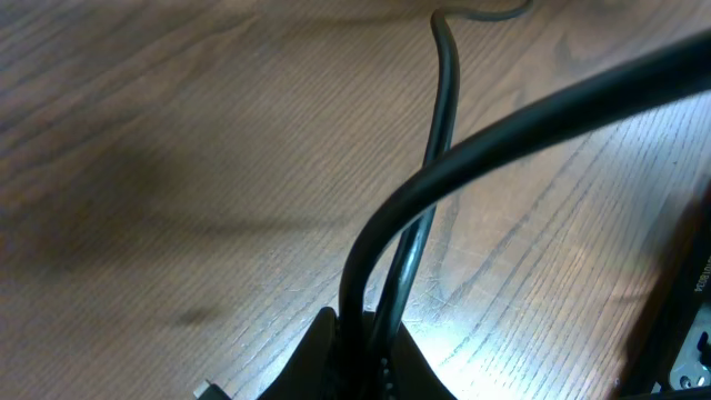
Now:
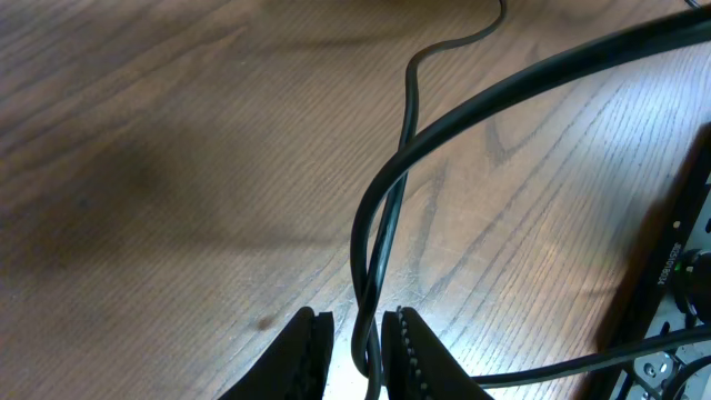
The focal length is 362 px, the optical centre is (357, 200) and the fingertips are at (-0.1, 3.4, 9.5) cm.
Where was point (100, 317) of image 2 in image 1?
[108, 322]
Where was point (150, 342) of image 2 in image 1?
[160, 349]
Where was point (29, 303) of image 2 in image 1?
[34, 308]
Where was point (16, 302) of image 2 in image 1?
[20, 306]
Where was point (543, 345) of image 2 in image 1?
[570, 353]
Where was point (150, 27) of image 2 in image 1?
[159, 15]
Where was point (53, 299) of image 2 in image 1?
[60, 303]
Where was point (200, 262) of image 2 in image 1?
[211, 265]
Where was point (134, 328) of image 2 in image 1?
[144, 333]
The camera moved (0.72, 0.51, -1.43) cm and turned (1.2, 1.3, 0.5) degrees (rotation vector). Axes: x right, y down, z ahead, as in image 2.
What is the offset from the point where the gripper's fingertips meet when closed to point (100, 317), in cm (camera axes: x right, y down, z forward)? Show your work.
In image 1: (108, 322)
Lens distortion: small
With the camera's turn undone = (108, 322) rotated by (-1.2, -1.3, -0.5) degrees = (95, 335)
Parallax in y = 335 - 317 = 18 px
Pixels from centre = 335 - 200 = 135 px
Depth = (focal length · move down - pixels from centre · move ahead) / parallax = (362 · 0.51 - 135 · (-1.43)) / 18 = (184.62 - (-193.05)) / 18 = 377.67 / 18 = 21.0 cm
Right of the camera ≈ -15.1 cm
Down from the camera ≈ 6.9 cm
From the fingertips = (right, down, depth) - fingertips = (-15.1, 6.9, 21.0) - (-0.1, 3.4, 9.5) = (-15.0, 3.5, 11.5) cm
If I closed now, would that point be between the fingertips? no
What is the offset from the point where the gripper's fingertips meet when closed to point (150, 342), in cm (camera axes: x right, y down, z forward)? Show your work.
In image 1: (160, 349)
Lens distortion: small
With the camera's turn undone = (160, 349) rotated by (-1.2, -1.3, -0.5) degrees = (149, 362)
Parallax in y = 362 - 342 = 20 px
Pixels from centre = 362 - 200 = 162 px
Depth = (focal length · move down - pixels from centre · move ahead) / parallax = (362 · 0.51 - 162 · (-1.43)) / 20 = (184.62 - (-231.66)) / 20 = 416.28 / 20 = 20.8 cm
Right of the camera ≈ -12.0 cm
Down from the camera ≈ 8.3 cm
From the fingertips = (right, down, depth) - fingertips = (-12.0, 8.3, 20.8) - (-0.1, 3.4, 9.5) = (-11.9, 4.9, 11.3) cm
If I closed now, would that point be between the fingertips? no
